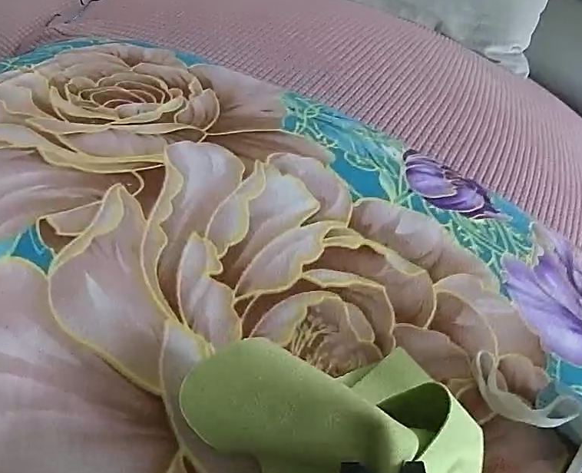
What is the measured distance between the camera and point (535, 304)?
240mm

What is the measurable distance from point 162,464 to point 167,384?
0.028 metres

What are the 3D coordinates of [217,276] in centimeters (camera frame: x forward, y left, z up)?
(19.0, 3.0, -1.5)

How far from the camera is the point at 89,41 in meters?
0.360

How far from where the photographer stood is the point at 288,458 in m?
0.128

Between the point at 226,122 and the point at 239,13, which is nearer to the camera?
the point at 226,122

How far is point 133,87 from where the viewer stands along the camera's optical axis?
11.56 inches

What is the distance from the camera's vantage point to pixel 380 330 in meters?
0.194

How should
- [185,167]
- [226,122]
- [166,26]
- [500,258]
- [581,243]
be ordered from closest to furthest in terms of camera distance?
[185,167]
[500,258]
[226,122]
[581,243]
[166,26]

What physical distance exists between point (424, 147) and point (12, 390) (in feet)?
1.038

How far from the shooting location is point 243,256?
0.667 ft

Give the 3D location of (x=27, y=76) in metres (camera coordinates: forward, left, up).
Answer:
(0.282, 0.186, 0.122)

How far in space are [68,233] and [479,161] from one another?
1.019 feet

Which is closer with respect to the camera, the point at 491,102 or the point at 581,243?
the point at 581,243

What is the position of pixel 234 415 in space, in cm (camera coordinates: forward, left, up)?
(13.3, 1.8, -5.2)

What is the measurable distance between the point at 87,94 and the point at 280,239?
0.170 metres

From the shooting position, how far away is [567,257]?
0.959 ft

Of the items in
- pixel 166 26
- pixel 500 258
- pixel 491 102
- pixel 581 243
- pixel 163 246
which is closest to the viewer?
pixel 163 246

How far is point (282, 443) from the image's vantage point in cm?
12.8

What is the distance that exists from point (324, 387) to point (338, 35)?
0.459 m

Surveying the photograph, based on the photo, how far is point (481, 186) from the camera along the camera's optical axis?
0.332 m

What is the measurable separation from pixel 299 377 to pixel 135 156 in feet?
0.517

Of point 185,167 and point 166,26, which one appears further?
point 166,26
